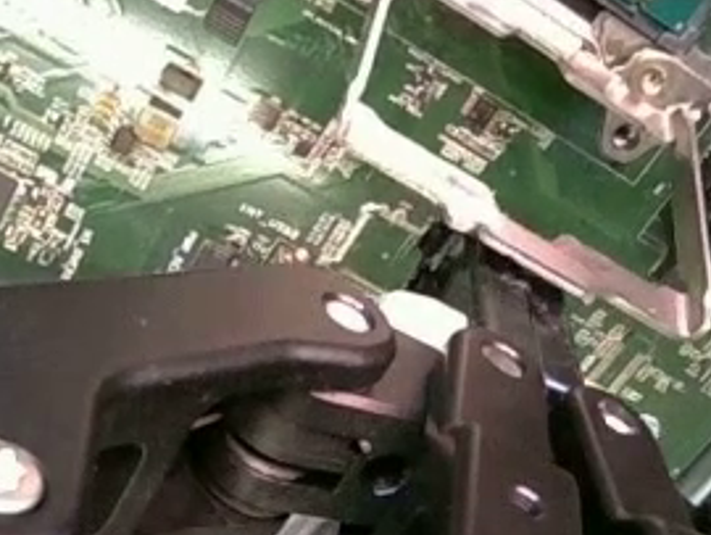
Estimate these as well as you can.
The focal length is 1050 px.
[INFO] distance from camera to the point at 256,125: 8.0 inches
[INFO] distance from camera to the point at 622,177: 8.2 inches
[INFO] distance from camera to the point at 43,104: 8.0 inches
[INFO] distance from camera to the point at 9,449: 3.0 inches
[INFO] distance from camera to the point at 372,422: 4.5 inches
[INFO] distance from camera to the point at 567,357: 5.7 inches
